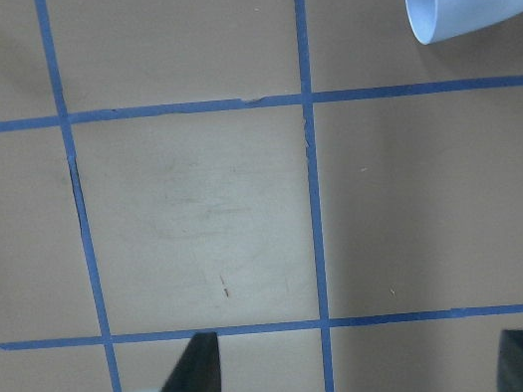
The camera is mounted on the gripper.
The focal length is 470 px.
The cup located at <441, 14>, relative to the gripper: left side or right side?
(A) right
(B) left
(A)
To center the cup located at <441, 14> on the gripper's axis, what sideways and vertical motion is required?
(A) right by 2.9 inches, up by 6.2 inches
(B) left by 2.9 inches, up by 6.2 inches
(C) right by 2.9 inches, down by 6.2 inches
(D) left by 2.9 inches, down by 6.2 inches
(A)
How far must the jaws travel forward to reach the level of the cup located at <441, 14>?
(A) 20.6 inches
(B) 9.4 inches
(B)
